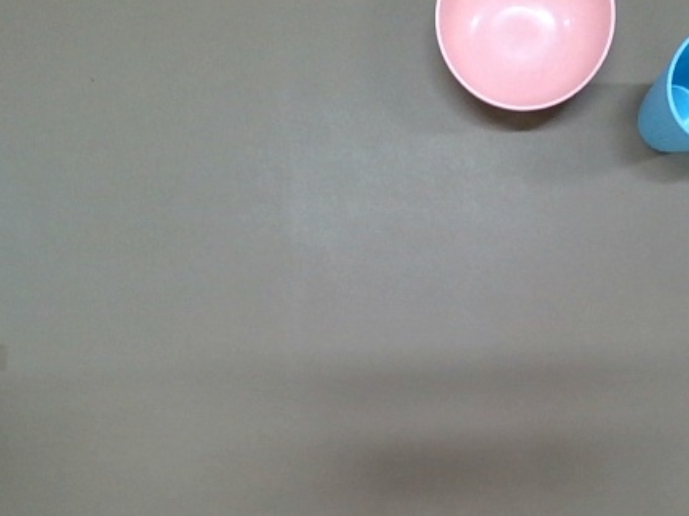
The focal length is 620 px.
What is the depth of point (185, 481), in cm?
56.9
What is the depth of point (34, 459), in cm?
56.9
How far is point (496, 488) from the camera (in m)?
0.56
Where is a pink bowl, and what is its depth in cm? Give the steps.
Pixel: (523, 23)
Edge pixels: (437, 35), (611, 35)
Apparent size = 611 − 437 = 174 px
Physical size ≈ 13.3 cm
Distance from the camera = focal length × physical size / apparent size = 620 × 13.3 / 174 = 47.4 cm
